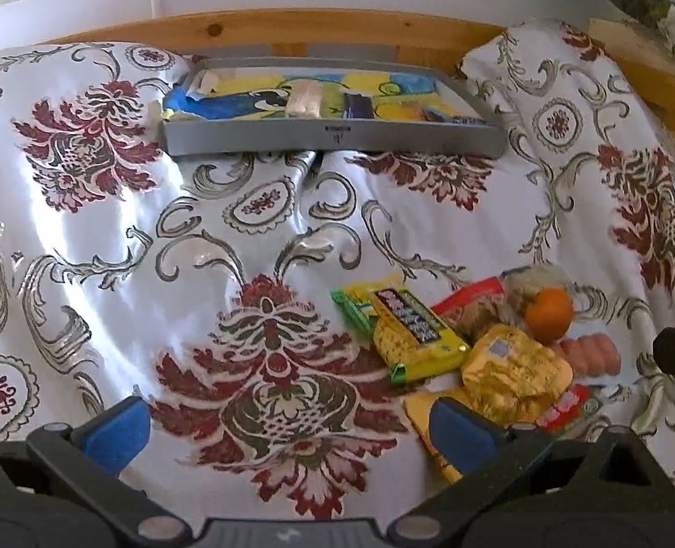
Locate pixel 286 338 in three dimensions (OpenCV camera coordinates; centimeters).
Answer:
(-3.4, 4.3, 28.6)

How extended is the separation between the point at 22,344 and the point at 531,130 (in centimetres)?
53.4

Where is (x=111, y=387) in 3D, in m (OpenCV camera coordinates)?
(-0.119, 0.060, 0.205)

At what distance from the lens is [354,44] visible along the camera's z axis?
0.588 metres

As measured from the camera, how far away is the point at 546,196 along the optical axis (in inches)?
15.05

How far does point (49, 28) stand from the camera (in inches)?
20.09

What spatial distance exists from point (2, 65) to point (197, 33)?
277mm

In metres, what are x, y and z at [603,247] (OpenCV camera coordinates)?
(0.231, -0.025, 0.328)

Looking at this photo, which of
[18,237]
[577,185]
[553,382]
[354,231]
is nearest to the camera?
[553,382]

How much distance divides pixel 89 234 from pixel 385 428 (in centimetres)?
26.2

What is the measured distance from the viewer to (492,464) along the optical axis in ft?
0.256

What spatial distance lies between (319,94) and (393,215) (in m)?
0.194

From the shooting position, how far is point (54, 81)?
367 millimetres

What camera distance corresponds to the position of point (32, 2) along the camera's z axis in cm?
47.5

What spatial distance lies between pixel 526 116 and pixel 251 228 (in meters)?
0.363

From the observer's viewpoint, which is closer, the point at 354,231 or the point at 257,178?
the point at 354,231

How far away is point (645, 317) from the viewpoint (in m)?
0.262

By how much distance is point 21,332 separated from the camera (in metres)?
0.232

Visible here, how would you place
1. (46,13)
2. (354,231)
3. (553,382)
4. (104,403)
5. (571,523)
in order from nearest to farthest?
(571,523) → (104,403) → (553,382) → (354,231) → (46,13)

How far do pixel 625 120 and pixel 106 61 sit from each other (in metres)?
0.580

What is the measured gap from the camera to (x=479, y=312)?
0.281m

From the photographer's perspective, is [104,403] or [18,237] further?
[18,237]

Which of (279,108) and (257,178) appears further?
(279,108)
